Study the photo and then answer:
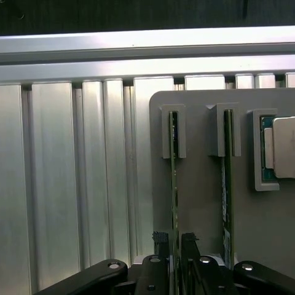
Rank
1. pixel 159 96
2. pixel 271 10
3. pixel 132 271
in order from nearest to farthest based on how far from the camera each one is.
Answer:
pixel 132 271 < pixel 159 96 < pixel 271 10

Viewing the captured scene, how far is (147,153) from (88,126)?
0.05m

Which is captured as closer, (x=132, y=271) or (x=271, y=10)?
(x=132, y=271)

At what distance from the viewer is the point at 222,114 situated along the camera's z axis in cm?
15.6

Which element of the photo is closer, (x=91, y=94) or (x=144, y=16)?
(x=91, y=94)

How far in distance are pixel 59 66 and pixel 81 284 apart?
0.16m

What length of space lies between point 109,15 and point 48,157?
1026mm

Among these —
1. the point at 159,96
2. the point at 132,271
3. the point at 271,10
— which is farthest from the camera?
the point at 271,10

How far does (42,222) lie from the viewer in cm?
19.2

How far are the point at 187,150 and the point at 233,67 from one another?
0.08m

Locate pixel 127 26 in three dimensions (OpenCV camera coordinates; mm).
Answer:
(-84, -516, 1037)

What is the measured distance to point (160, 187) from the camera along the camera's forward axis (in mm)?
181

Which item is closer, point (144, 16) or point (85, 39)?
point (85, 39)

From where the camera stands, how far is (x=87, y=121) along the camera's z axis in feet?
0.63

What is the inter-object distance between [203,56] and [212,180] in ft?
0.32

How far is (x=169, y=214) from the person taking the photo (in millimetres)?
181

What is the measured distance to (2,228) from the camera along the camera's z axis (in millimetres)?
194

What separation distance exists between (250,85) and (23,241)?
21.5cm

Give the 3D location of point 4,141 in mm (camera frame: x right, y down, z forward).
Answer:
(-111, -5, 194)

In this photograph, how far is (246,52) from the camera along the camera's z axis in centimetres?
18.8

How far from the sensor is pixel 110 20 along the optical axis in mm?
1040

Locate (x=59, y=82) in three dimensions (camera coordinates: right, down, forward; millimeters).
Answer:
(-68, -50, 193)

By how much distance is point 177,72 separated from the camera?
0.19 metres
